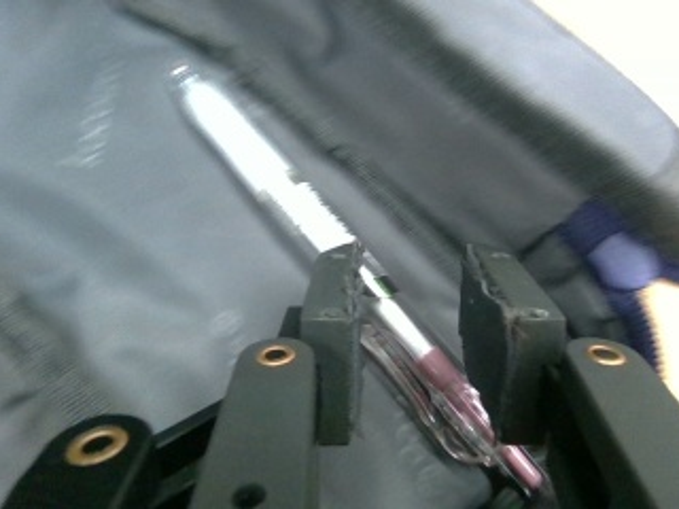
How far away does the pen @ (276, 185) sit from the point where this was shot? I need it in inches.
5.0 in.
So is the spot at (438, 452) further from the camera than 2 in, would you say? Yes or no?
Yes.
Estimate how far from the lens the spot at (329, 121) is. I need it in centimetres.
13.7 cm.
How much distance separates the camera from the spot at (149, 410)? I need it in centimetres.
10.2 cm.
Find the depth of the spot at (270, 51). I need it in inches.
5.5 in.
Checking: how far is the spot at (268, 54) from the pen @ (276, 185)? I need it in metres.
0.043 m.
